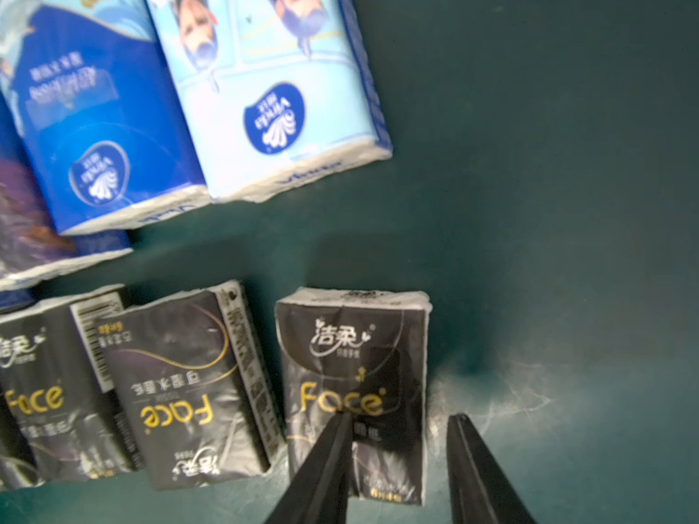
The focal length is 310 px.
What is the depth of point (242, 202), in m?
0.113
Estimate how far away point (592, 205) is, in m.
0.101
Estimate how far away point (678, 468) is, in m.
0.110
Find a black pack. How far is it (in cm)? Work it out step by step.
Position in the image: (353, 337)
Endpoints: (284, 393), (424, 398)
Apparent size = sqrt((424 - 284)^2 + (398 - 393)^2) = 140 px
True size: about 4.4 cm
Depth = focal length * true size / apparent size = 310 * 4.4 / 140 = 9.7 cm
